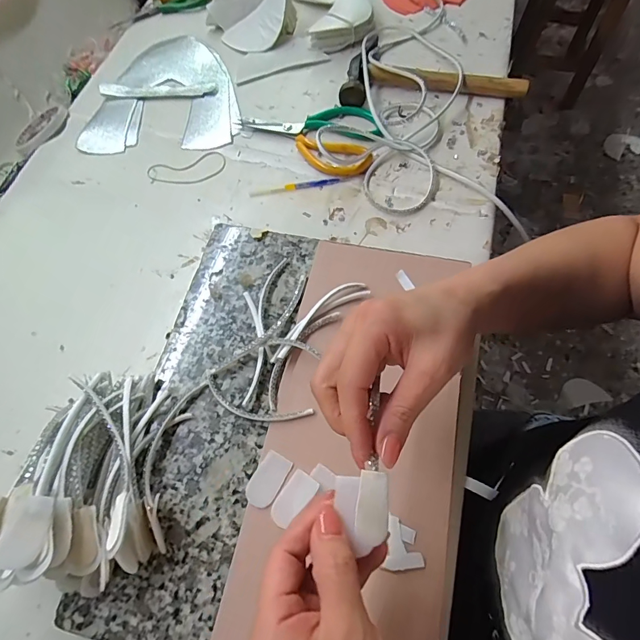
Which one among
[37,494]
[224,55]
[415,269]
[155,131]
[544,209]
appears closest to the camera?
[37,494]

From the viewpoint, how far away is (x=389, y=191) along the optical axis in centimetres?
48.7

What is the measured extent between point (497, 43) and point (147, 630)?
802 mm

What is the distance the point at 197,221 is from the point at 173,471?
285 millimetres

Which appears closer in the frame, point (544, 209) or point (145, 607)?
point (145, 607)

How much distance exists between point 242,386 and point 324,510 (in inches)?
6.41

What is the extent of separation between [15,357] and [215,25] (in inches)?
22.19

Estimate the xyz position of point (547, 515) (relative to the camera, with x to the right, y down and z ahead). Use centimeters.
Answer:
(12.9, 11.1, 22.8)

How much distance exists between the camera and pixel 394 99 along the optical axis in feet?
1.821

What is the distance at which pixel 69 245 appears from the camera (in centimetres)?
48.2

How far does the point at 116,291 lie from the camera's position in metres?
0.445

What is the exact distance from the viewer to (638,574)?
6.90 inches

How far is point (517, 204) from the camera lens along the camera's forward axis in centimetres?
135.5

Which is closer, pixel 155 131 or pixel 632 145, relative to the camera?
pixel 155 131

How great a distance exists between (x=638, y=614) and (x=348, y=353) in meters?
0.170

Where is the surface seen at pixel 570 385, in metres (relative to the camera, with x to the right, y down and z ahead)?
(0.677, 0.176, 1.083)

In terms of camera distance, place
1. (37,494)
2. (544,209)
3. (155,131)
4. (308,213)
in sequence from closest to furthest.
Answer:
(37,494)
(308,213)
(155,131)
(544,209)

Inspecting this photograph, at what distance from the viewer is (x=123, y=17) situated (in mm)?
692

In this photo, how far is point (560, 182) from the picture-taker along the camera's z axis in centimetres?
139.5

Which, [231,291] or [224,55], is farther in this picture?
[224,55]

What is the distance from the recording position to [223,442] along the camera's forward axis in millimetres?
347

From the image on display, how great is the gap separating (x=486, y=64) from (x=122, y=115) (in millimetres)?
524

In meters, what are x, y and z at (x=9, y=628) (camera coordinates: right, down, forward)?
(-0.248, 0.247, 0.320)
